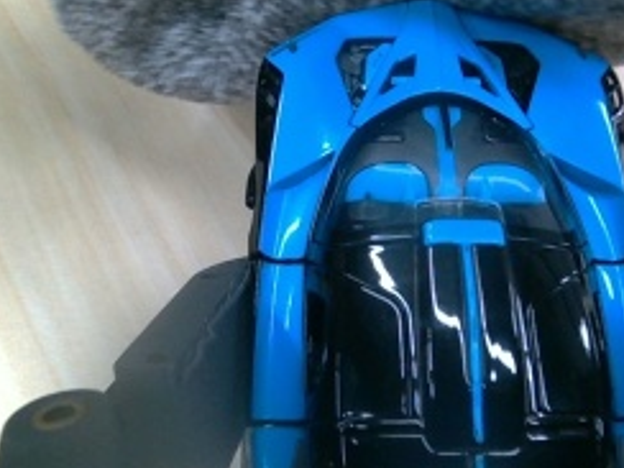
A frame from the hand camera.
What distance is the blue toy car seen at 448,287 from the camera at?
7.3 cm
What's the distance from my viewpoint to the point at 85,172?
20.0 cm
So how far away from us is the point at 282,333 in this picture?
7.7 cm
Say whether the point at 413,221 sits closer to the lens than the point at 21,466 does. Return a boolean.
False
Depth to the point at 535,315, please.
7.2 cm
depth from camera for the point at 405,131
8.5 cm
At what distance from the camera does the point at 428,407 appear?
7.0 cm
